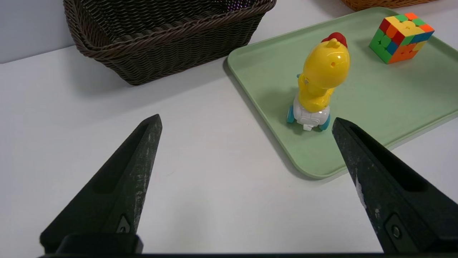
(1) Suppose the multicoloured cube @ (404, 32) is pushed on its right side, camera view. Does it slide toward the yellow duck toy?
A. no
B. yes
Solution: B
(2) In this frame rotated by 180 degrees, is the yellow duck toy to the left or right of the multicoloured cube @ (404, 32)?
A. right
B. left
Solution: A
